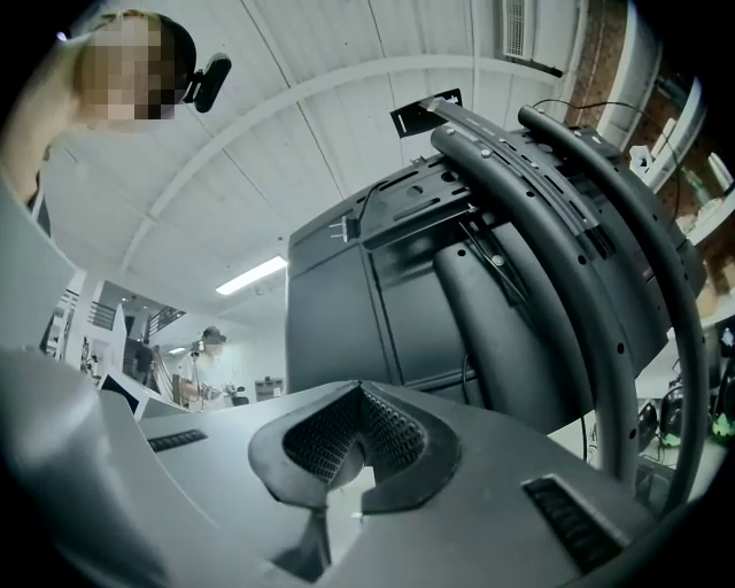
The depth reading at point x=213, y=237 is 6 feet.
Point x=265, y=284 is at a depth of 9 feet.
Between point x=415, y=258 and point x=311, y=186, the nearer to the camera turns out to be point x=415, y=258.
